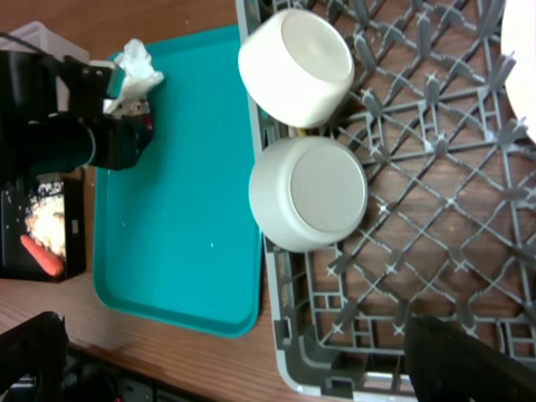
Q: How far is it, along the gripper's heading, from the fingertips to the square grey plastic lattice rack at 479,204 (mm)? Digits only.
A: 248
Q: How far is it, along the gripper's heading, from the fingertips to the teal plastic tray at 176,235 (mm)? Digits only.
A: 391
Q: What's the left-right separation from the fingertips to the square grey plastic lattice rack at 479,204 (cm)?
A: 23.8 to the right
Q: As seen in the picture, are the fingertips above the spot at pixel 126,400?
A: yes
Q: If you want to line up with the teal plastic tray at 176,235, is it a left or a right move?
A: left
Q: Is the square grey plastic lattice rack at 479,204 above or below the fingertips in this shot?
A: above
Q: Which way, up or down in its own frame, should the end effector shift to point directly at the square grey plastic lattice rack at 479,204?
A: down
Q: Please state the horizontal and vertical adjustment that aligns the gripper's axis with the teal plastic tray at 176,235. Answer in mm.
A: 87 to the left / 198 down
